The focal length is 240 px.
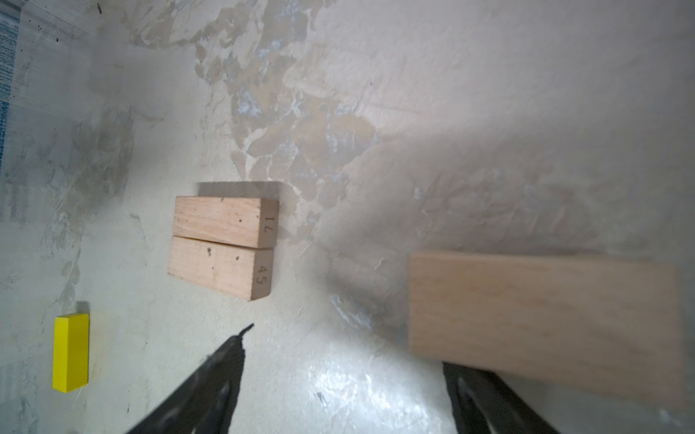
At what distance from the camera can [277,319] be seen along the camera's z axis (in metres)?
0.137

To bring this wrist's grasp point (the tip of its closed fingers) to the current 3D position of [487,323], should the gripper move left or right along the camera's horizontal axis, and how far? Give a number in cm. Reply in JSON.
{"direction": "right", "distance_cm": 4.3}

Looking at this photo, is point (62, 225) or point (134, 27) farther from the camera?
point (62, 225)

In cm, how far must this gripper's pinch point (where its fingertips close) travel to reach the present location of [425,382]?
3.9

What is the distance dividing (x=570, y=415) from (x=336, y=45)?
0.174 metres

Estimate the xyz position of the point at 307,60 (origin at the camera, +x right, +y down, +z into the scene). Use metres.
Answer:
(-0.020, -0.081, 0.138)

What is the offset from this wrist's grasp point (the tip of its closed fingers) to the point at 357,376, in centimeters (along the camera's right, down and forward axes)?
(0.8, 2.1, 2.0)

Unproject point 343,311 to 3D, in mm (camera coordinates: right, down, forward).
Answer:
(0, 45, 119)

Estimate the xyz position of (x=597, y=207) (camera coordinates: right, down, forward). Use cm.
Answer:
(8.5, -0.2, 8.2)

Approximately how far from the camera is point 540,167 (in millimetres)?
89

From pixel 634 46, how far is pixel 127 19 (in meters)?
0.365

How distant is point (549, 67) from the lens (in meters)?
0.089

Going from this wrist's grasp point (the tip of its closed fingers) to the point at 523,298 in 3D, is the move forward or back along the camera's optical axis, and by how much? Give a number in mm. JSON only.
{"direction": "back", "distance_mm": 27}

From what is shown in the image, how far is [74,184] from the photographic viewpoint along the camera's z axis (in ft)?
0.886

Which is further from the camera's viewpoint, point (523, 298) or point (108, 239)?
point (108, 239)

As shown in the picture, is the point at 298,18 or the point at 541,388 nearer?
the point at 541,388

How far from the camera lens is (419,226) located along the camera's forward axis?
0.106 meters

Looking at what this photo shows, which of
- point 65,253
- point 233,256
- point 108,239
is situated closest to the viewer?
point 233,256

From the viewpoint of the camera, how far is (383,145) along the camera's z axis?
0.379ft

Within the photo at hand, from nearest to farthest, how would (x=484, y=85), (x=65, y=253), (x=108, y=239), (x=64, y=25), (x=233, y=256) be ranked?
(x=484, y=85) → (x=233, y=256) → (x=108, y=239) → (x=65, y=253) → (x=64, y=25)

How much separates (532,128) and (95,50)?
40.7cm

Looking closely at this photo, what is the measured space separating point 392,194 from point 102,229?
11.08 inches

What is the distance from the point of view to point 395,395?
0.106m

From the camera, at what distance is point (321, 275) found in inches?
4.97

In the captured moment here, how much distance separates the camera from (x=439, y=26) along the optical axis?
0.353 feet

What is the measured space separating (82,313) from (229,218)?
23.6 centimetres
